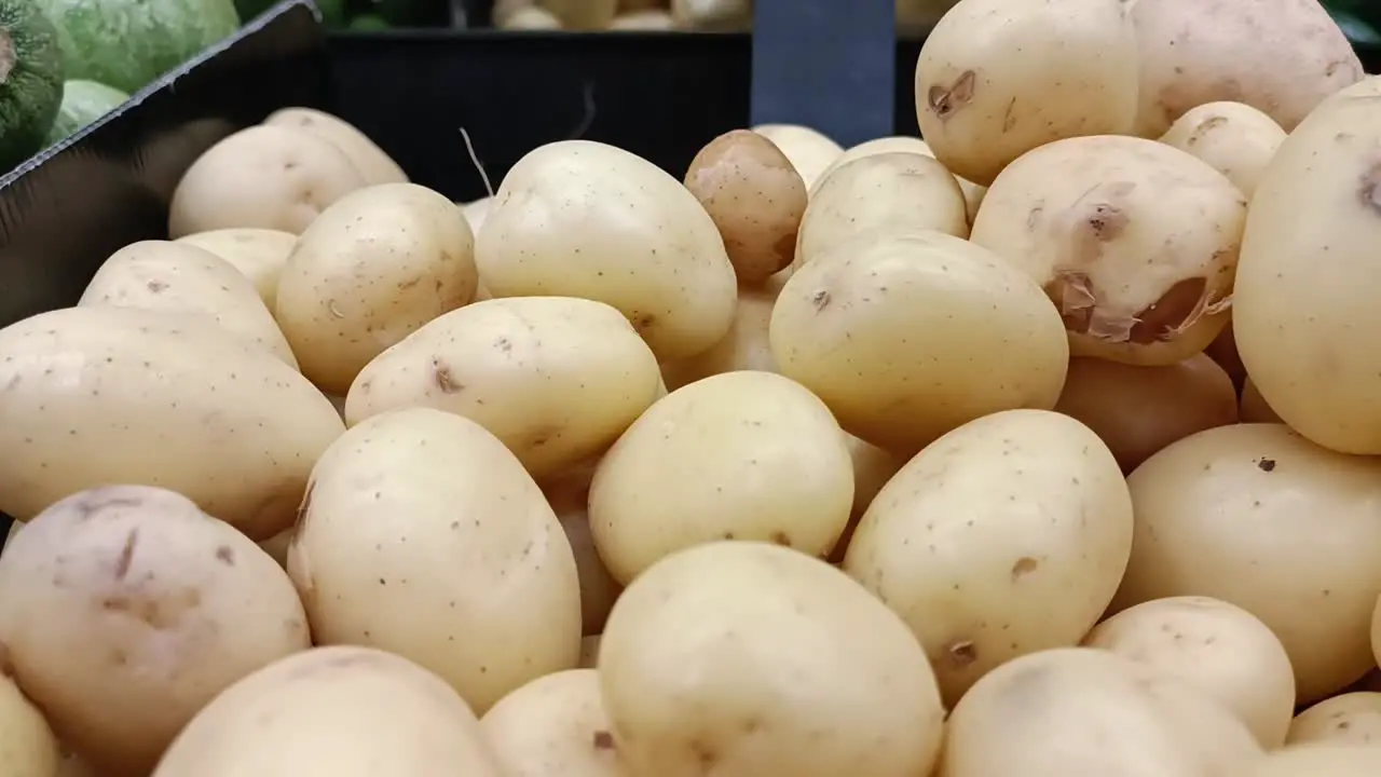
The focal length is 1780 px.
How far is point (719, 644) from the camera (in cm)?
31.8
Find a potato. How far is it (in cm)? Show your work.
Location: (519, 375)
Edges: (359, 372), (657, 380)
Size in pixels = sqrt((657 - 359)^2 + (380 - 372)^2) = 298 px
True size ≈ 7.1 cm
Depth = focal length * true size / size in pixels = 1780 * 7.1 / 298 = 42.4 cm
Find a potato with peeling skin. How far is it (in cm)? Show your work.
Location: (1120, 244)
Edges: (1001, 175), (1228, 304)
Size in pixels = sqrt((1228 - 1001)^2 + (304 - 175)^2) = 261 px
True size ≈ 6.3 cm
Depth = focal length * true size / size in pixels = 1780 * 6.3 / 261 = 43.0 cm
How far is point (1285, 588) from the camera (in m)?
0.398
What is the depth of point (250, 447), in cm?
40.2
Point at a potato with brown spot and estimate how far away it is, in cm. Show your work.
Location: (997, 541)
Edges: (901, 615), (1110, 455)
Size in pixels = sqrt((1110 - 901)^2 + (615 - 455)^2) = 263 px
True size ≈ 5.6 cm
Depth = focal length * true size / size in pixels = 1780 * 5.6 / 263 = 37.9 cm
